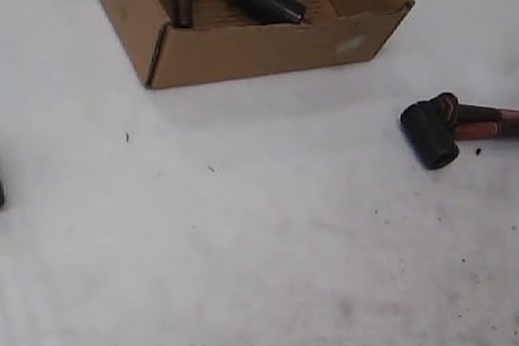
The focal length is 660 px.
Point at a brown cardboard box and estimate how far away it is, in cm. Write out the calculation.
Location: (347, 33)
Endpoints: (116, 31), (393, 31)
Apparent size = 393 - 116 = 277 px
Physical size ≈ 15.4 cm
Distance from the camera = focal length * physical size / apparent size = 660 * 15.4 / 277 = 36.7 cm
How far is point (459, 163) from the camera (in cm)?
36.4
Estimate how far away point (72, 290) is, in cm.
26.1
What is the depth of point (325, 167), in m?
0.334
